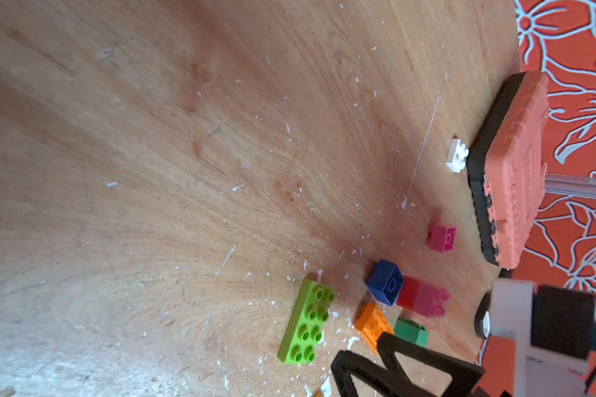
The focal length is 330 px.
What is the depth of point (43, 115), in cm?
13.1
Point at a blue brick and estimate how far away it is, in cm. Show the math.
Location: (385, 280)
Edge pixels: (375, 299), (396, 265)
Apparent size = sqrt((396 - 375)^2 + (299 - 265)^2) = 40 px
Real size ≈ 3.8 cm
Depth = focal length * real size / apparent size = 330 * 3.8 / 40 = 31.4 cm
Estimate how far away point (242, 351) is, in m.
0.23
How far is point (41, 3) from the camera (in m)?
0.12
